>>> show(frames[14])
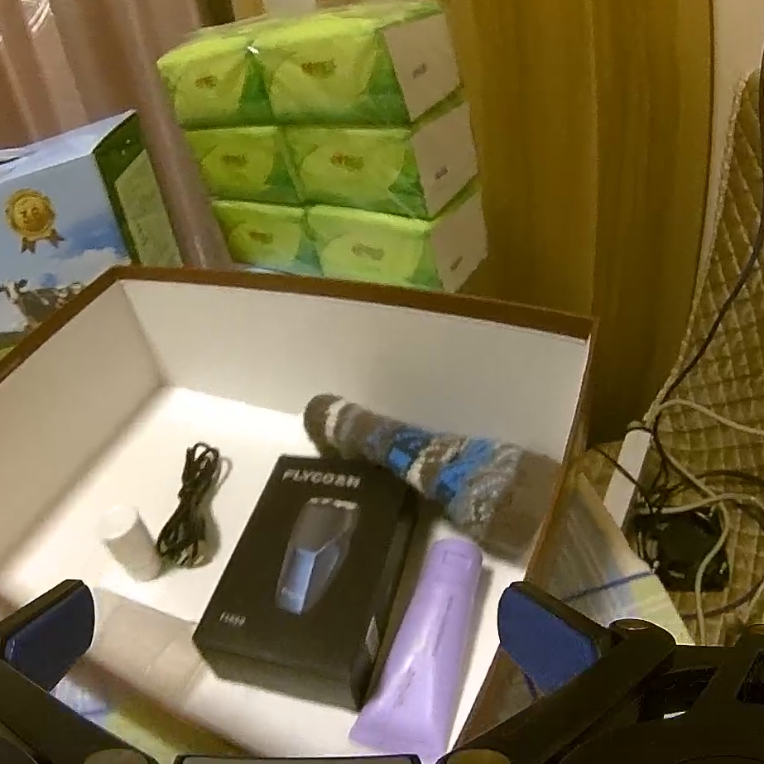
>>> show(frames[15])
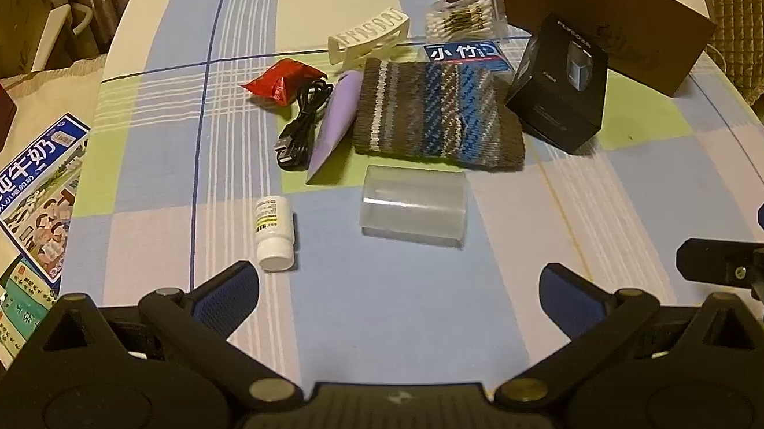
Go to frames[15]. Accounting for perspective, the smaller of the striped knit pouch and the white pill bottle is the white pill bottle.
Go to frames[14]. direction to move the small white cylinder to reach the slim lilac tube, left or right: right
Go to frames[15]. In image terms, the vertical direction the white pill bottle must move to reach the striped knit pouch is up.
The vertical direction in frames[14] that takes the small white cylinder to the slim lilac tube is down.
